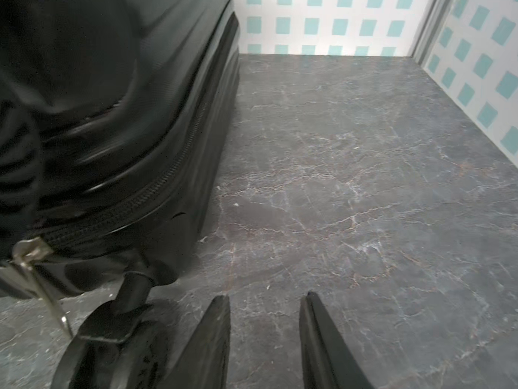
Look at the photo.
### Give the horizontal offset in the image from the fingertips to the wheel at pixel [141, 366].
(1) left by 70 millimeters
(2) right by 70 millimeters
1

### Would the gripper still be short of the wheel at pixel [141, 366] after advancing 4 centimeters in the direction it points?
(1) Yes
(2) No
2

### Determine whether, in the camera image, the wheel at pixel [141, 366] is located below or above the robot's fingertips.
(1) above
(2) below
2

